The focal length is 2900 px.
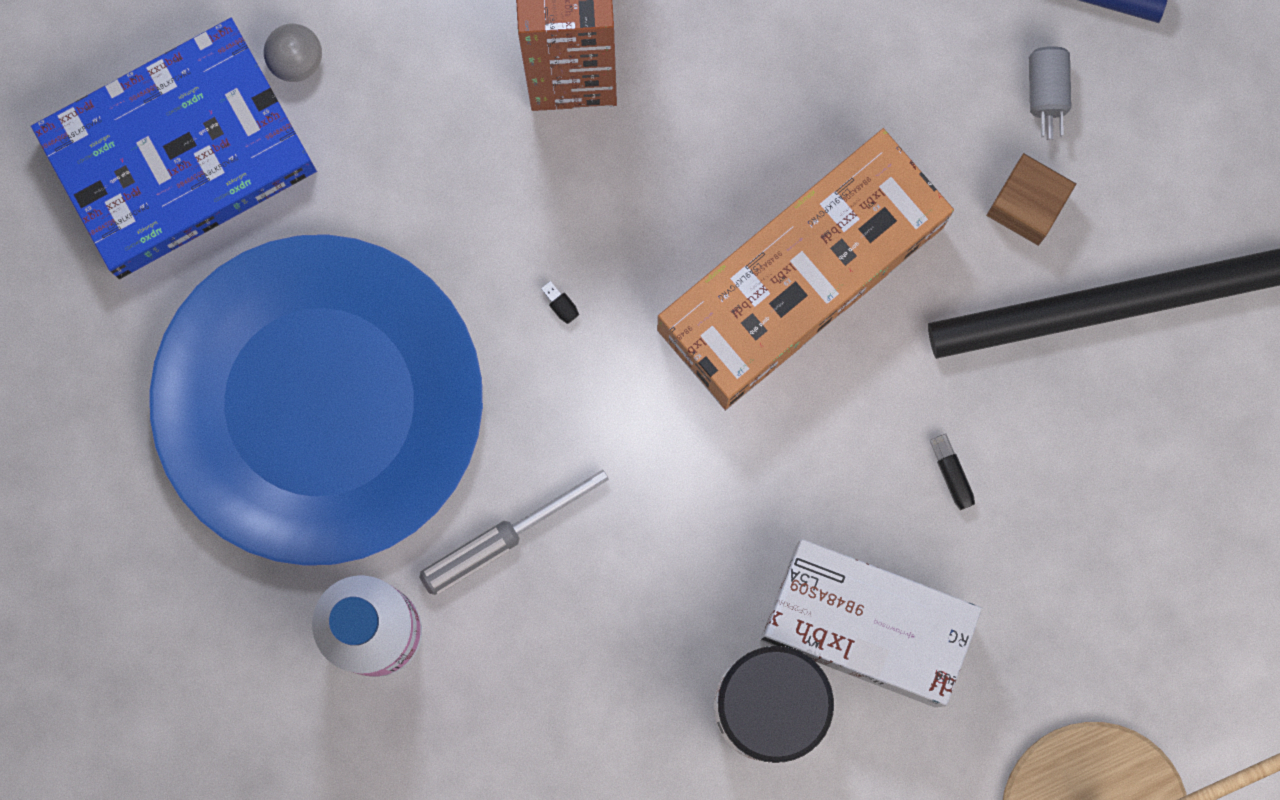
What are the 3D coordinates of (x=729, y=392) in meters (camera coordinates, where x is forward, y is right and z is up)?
(1.897, 0.059, 0.005)

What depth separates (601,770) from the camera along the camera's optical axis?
1938 mm

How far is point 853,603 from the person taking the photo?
187.5 centimetres

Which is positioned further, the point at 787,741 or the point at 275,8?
the point at 275,8

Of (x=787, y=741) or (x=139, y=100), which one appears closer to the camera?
(x=787, y=741)

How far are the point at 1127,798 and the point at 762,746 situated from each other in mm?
266

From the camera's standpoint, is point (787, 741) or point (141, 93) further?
point (141, 93)

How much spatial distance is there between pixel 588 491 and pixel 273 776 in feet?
0.932

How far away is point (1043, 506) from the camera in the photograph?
1959 mm

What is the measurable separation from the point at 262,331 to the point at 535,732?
0.329 metres

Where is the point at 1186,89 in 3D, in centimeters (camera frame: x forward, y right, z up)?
(199.4, 37.6, 21.4)

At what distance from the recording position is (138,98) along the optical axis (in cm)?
195.2

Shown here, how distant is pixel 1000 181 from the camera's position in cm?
198.6

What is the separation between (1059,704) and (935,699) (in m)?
0.119

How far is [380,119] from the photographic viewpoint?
1.992 m

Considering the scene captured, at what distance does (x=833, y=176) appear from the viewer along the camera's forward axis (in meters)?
1.914

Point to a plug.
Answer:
(952, 472)

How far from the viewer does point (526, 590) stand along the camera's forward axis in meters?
1.953
